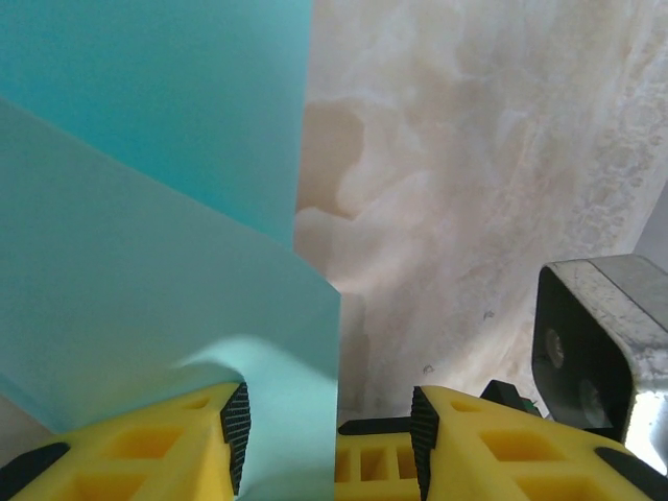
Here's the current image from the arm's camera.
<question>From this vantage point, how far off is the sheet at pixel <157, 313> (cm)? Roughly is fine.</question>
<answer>It's about 7 cm away.</answer>
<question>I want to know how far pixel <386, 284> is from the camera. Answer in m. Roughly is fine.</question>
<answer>The depth is 0.13 m.</answer>
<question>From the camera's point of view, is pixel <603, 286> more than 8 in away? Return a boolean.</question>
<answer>false</answer>
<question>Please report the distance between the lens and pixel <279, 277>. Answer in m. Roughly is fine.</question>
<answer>It's about 0.09 m away.</answer>
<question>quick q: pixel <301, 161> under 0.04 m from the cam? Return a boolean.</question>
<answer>false</answer>
